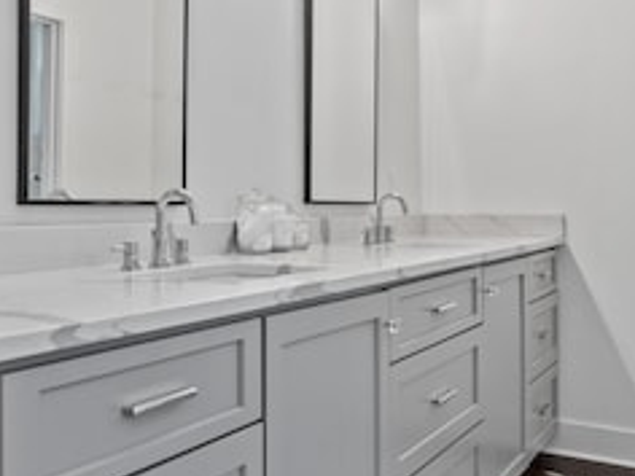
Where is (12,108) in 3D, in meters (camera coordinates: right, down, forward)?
(-0.58, -0.24, 1.53)

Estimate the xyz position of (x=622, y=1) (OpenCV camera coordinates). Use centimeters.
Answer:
(107, -85, 319)

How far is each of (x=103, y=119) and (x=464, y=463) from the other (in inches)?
51.0

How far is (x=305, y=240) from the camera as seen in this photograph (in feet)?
7.97

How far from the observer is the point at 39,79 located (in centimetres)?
158

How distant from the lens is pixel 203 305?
1.18 m

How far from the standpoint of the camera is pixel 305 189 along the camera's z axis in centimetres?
262

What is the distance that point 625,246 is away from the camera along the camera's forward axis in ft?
10.7

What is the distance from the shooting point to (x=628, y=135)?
321cm

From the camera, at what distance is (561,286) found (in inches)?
132

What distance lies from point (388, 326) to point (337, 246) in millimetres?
927

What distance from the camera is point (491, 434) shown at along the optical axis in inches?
101

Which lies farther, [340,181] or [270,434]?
[340,181]

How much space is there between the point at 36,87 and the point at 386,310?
33.1 inches

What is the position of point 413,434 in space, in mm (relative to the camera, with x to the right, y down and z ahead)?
(198, 430, 1978)

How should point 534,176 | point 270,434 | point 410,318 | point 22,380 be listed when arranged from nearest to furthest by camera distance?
point 22,380
point 270,434
point 410,318
point 534,176

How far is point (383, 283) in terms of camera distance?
70.3 inches

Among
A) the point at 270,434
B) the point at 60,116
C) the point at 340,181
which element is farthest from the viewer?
the point at 340,181

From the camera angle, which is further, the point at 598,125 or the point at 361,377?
the point at 598,125

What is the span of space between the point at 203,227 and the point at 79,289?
76 centimetres

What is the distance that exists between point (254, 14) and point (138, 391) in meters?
1.51

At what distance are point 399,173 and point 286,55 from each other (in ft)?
3.14

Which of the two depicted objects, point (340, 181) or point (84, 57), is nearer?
point (84, 57)
